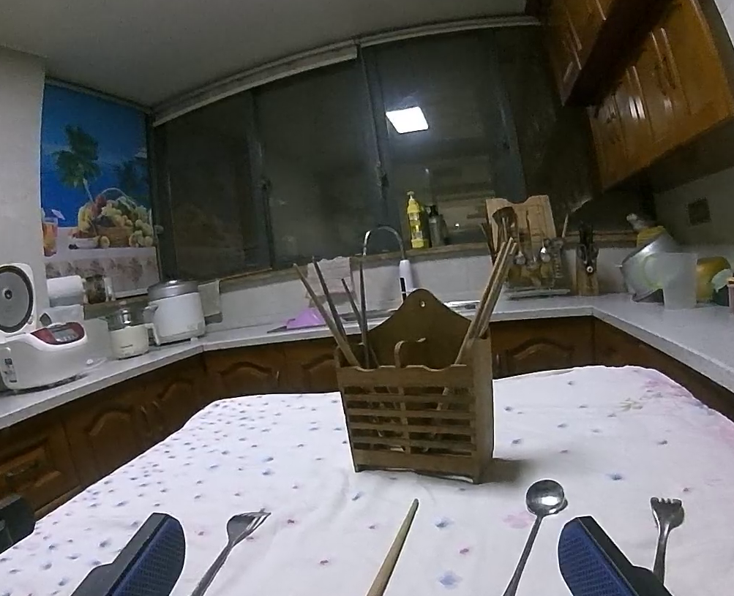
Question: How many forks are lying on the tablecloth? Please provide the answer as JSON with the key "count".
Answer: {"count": 2}

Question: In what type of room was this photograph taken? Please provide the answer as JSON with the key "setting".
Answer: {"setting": "kitchen"}

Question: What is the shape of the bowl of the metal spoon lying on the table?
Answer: Round, slightly oval

Question: How far is the spoon @ (525, 555) from the wooden slatted utensil holder @ (418, 409)? A rough figure will do.
Answer: Approximately 7 inches

